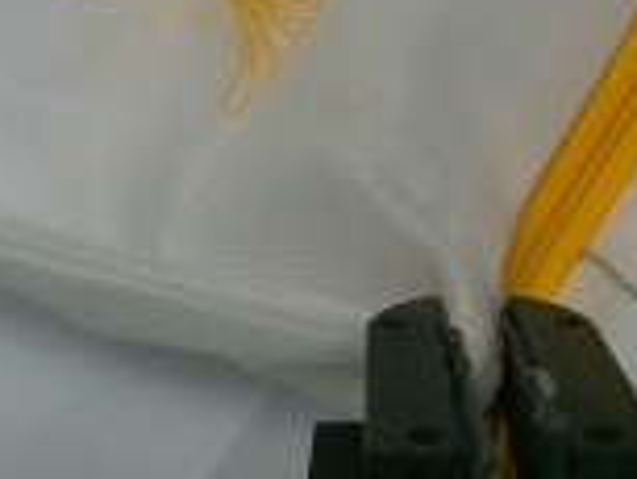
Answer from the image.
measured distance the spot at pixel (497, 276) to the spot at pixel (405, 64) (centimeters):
3.9
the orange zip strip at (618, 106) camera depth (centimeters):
13.9
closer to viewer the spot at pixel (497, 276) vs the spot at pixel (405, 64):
spot at pixel (497, 276)
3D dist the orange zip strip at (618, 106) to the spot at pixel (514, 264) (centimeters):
3.6
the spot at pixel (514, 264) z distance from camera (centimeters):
12.1
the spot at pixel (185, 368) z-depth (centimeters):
12.2
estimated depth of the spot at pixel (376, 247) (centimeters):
11.5
